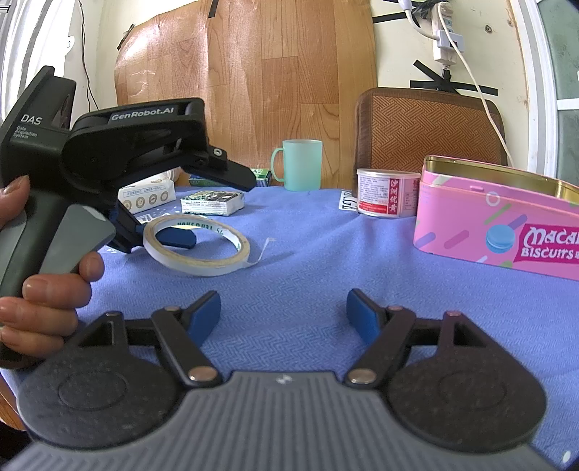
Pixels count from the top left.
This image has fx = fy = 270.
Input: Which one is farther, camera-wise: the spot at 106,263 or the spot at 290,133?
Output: spot at 290,133
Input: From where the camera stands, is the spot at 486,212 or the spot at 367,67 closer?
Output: spot at 486,212
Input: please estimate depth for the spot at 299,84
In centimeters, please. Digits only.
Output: 54.5
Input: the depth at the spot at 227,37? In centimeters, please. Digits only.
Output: 53.4
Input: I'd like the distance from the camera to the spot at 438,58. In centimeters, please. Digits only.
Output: 41.6
